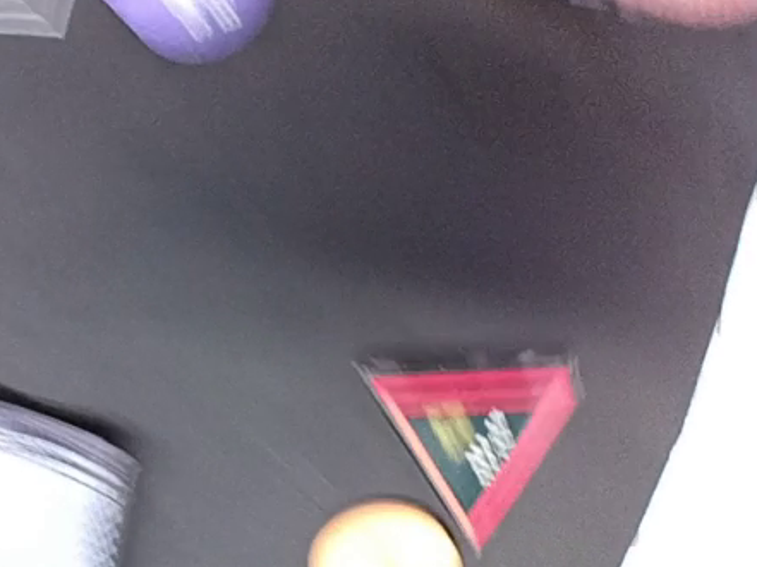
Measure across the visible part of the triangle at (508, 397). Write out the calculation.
Real size: about 5.8 cm
Endpoints: (416, 459), (570, 357)
Apparent size = sqrt((570 - 416)^2 + (459 - 357)^2) = 185 px
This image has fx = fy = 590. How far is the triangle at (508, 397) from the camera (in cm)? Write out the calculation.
Depth = focal length * real size / apparent size = 590 * 5.8 / 185 = 18.5 cm
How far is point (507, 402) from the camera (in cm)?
17.1
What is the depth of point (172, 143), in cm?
16.0
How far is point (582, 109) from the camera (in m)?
0.16
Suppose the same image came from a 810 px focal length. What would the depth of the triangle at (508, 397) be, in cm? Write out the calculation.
Depth = focal length * real size / apparent size = 810 * 5.8 / 185 = 25.4 cm
